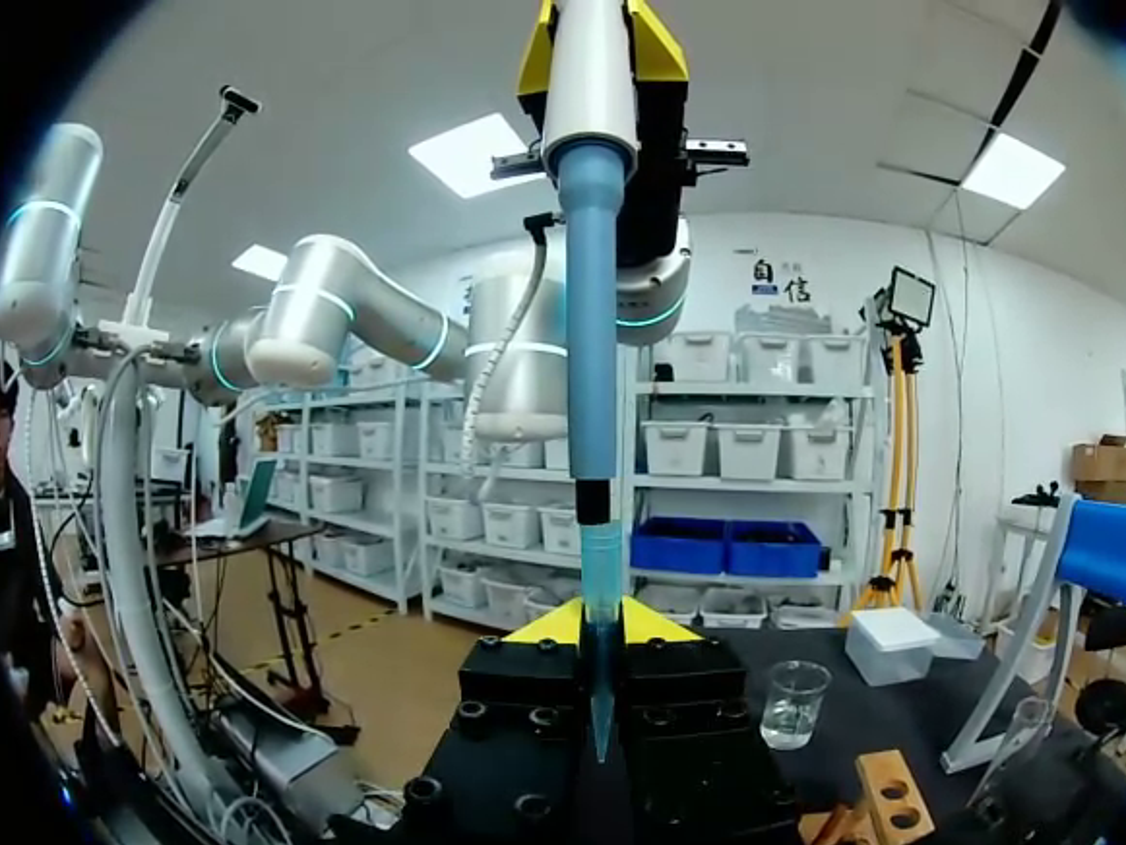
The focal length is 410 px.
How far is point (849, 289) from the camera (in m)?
2.030
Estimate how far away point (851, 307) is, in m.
2.027
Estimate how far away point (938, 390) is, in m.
1.855
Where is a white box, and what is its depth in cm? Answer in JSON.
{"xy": [671, 440], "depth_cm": 174.2}
